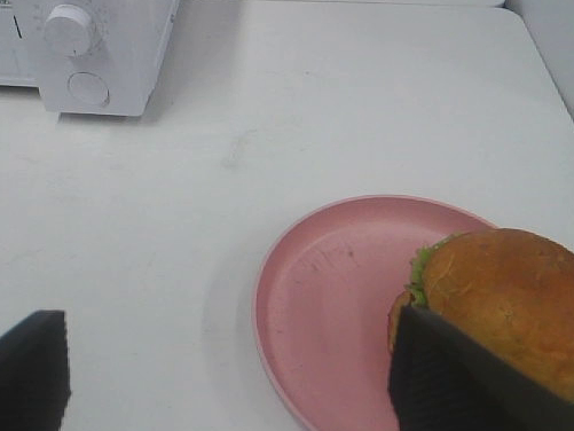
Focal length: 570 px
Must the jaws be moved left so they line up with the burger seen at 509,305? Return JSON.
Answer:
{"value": false}
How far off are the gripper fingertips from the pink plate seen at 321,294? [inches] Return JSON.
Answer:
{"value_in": 12}
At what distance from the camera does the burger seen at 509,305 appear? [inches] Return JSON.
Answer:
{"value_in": 12}
